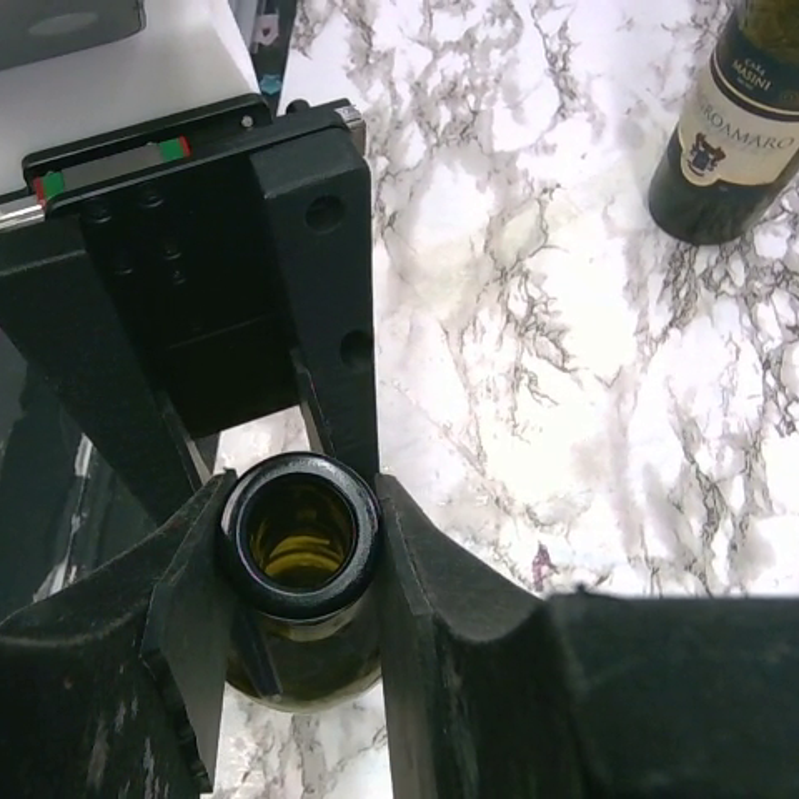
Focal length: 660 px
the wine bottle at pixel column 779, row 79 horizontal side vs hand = Right.
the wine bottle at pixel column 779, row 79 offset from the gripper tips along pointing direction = 24.3 cm.
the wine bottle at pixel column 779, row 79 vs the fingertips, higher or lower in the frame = Higher.
